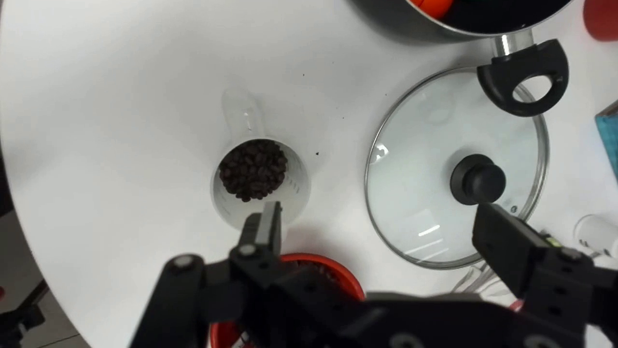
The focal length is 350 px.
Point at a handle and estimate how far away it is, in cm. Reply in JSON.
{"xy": [539, 61], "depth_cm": 32.1}
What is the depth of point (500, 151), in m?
0.448
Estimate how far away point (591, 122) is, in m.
0.481
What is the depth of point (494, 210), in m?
0.147
